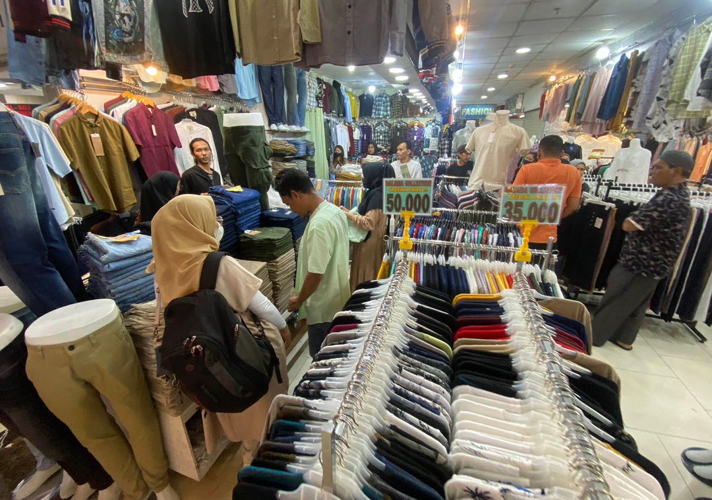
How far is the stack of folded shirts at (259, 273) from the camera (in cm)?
252.1
